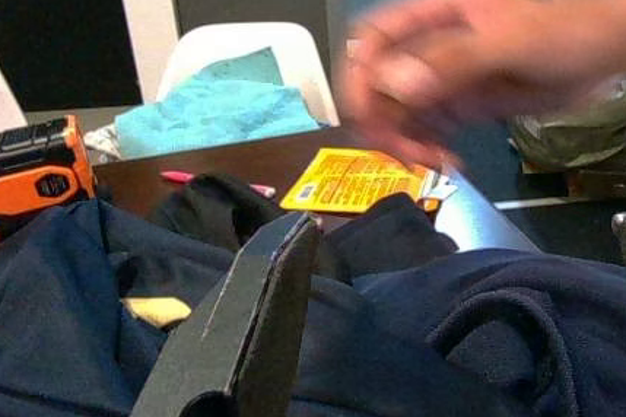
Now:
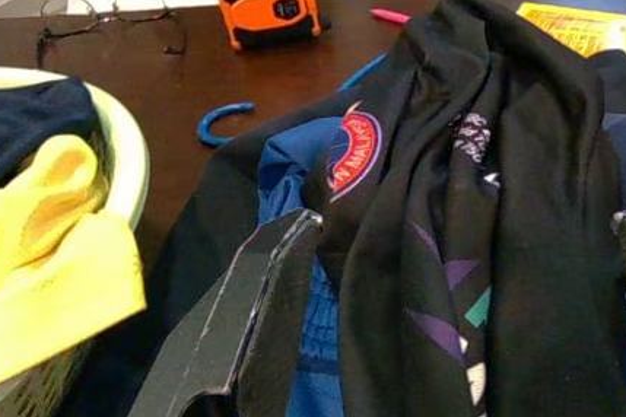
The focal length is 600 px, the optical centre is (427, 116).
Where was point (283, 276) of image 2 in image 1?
on the gripper
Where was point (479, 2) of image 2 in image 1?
[225, 182]
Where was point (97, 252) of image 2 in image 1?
out of view
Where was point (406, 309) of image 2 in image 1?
out of view
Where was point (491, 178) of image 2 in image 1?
hidden
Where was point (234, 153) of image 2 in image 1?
out of view
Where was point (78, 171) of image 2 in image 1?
out of view
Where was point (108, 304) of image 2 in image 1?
out of view
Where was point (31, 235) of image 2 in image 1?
out of view
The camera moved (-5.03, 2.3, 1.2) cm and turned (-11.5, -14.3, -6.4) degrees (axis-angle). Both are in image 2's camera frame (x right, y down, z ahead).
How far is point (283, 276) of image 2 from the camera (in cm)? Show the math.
Match in image 1: it moves with the camera, so can't triangulate
Depth ≈ 8.8 cm
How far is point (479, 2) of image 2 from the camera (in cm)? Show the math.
Match in image 1: (225, 182)
Lens distortion: small
With the camera's turn undone = (225, 182) rotated by (11.5, 14.3, 6.4) degrees = (383, 47)
Disparity in x = 383 - 479 = -96 px
Pixels from centre = 383 - 427 = -44 px
Depth = (focal length · move right - pixels from centre · move ahead) / disparity = (600 · (-5.03) - (-44) · 1.2) / (-96) = (-3018 - (-52.8)) / (-96) = -2965.2 / (-96) = 30.9 cm
